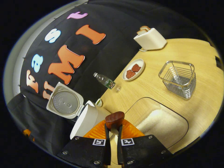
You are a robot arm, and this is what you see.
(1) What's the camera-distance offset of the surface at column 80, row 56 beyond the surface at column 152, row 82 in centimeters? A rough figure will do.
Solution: 28
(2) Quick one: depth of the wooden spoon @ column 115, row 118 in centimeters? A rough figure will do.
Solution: 10
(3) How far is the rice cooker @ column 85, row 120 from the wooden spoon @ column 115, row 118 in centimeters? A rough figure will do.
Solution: 19
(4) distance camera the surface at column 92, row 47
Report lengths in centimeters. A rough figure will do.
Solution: 60
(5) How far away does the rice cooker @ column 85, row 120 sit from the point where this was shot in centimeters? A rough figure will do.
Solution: 23
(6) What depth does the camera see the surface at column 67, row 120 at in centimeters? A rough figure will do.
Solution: 73
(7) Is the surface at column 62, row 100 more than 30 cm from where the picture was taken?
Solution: yep
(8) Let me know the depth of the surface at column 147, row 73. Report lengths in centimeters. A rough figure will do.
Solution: 40
